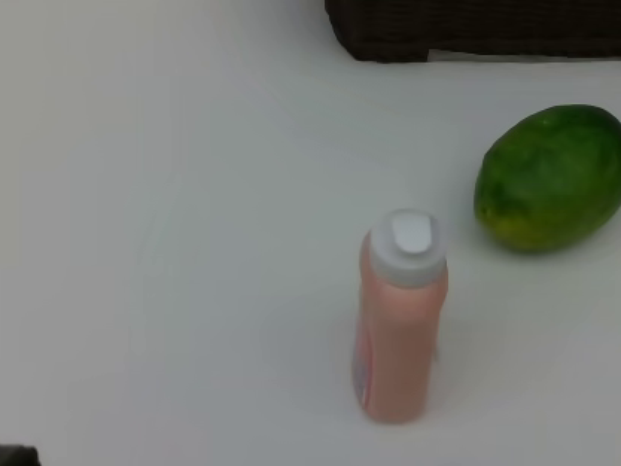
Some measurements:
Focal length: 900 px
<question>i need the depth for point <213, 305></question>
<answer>The depth is 43.6 cm.</answer>
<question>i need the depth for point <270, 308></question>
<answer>The depth is 43.5 cm.</answer>
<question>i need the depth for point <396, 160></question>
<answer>The depth is 49.8 cm.</answer>
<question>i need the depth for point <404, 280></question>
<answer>The depth is 31.9 cm.</answer>
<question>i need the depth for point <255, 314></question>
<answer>The depth is 43.3 cm.</answer>
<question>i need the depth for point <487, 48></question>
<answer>The depth is 53.5 cm.</answer>
